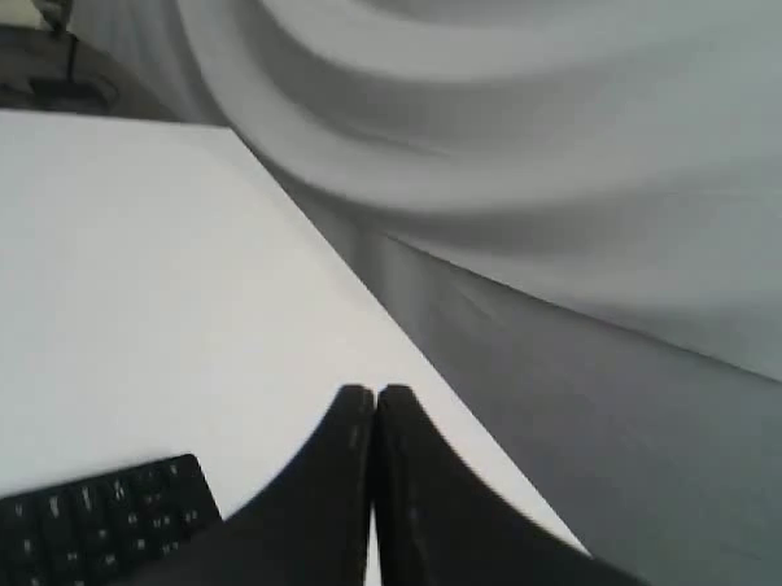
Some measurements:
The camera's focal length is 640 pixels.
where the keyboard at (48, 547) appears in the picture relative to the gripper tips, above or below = Below
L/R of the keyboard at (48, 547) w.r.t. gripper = Left
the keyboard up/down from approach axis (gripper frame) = Down: 20 cm
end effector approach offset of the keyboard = 20 cm
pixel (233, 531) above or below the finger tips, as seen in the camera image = Below
